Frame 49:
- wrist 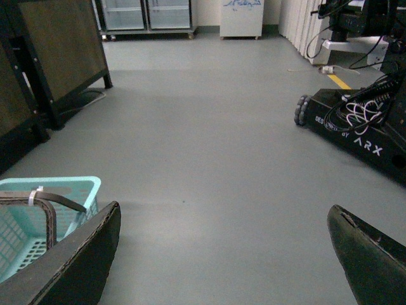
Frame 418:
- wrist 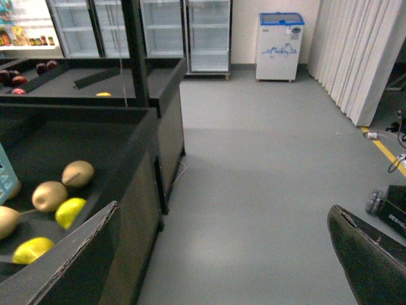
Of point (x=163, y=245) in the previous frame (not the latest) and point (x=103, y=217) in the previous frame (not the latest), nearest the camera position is point (x=103, y=217) in the previous frame (not the latest).
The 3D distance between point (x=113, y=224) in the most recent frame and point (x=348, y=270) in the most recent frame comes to 0.08 meters.
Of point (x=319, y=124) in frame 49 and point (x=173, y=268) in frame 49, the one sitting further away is point (x=319, y=124) in frame 49.
